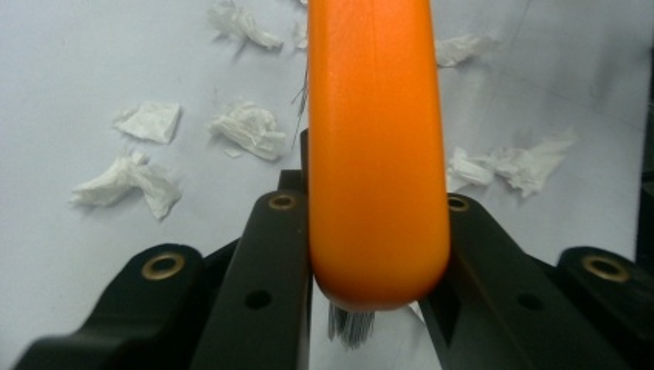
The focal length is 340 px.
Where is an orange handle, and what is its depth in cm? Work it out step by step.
Pixel: (378, 196)
Edges: (309, 155), (441, 155)
Size in pixels = 441 - 309 = 132 px
Actual size: about 2.9 cm
Depth = focal length * actual size / size in pixels = 340 * 2.9 / 132 = 7.5 cm
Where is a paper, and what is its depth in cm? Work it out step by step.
Pixel: (148, 122)
Edges: (114, 119), (176, 123)
Size in pixels = sqrt((176 - 114)^2 + (123 - 119)^2) = 62 px
Actual size: about 4.2 cm
Depth = focal length * actual size / size in pixels = 340 * 4.2 / 62 = 23.0 cm
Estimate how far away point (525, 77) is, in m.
0.257
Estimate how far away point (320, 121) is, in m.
0.073
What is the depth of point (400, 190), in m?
0.069
